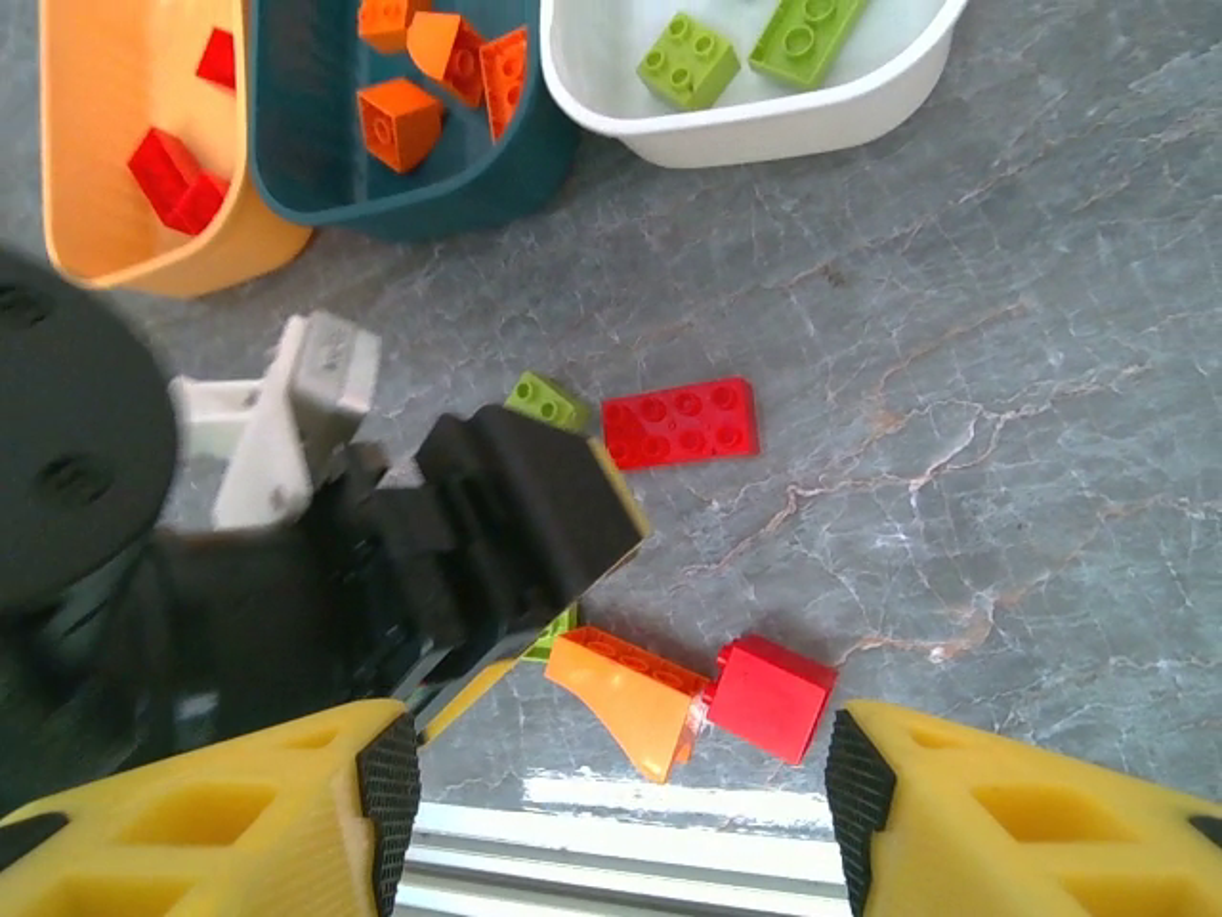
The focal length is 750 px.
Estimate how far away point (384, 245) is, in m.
0.411
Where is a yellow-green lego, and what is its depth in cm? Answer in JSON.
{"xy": [690, 65], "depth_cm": 32.2}
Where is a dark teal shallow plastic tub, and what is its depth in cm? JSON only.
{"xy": [316, 172], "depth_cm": 39.2}
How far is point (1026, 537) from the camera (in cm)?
27.7
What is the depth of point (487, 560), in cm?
17.4
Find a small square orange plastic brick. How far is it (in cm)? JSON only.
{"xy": [401, 115], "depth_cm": 37.3}
